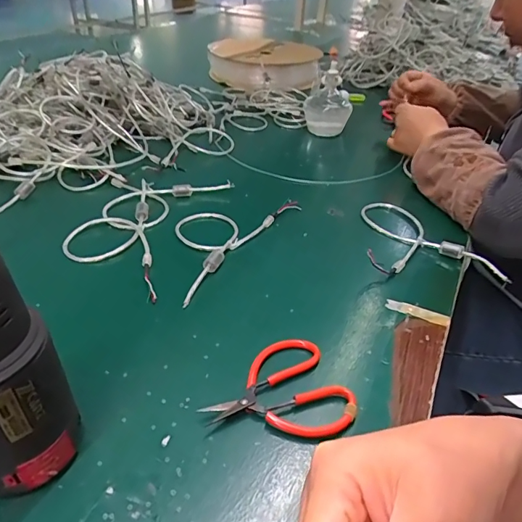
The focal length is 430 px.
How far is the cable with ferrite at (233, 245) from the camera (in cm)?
53.0
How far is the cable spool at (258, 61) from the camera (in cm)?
107.2
